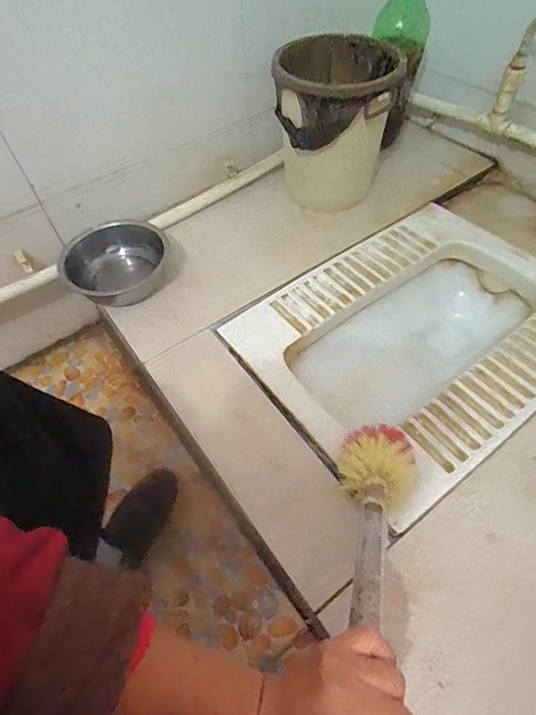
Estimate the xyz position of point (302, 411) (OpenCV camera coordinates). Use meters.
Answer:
(0.050, 0.080, 0.599)

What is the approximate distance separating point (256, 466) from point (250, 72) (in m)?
0.749

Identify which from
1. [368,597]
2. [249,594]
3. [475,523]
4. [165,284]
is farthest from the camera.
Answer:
[165,284]

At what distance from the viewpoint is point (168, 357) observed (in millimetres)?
645

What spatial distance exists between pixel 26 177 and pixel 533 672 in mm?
915

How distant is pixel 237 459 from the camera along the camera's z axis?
1.847ft

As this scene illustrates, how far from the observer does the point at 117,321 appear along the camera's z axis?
2.296 ft

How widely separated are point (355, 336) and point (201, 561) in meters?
0.457

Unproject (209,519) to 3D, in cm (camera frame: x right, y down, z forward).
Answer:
(-9.8, 27.2, 68.8)

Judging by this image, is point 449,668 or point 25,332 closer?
point 449,668

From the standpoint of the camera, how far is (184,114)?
2.514ft

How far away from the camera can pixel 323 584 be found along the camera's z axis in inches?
18.00

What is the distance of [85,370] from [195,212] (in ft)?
1.346

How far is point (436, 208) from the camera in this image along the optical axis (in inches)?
33.18

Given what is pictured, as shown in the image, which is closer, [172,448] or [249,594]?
[249,594]

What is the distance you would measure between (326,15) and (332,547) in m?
1.072

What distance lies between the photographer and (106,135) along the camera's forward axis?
2.321 feet

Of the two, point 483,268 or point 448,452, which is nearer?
point 448,452

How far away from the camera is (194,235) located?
0.811 metres

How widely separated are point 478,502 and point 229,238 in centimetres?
61.4

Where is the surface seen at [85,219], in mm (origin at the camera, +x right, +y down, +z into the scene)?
(-350, -265, 787)

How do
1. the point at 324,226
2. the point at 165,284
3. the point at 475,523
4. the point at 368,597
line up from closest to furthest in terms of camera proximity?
the point at 368,597 < the point at 475,523 < the point at 165,284 < the point at 324,226

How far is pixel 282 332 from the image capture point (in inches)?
26.25
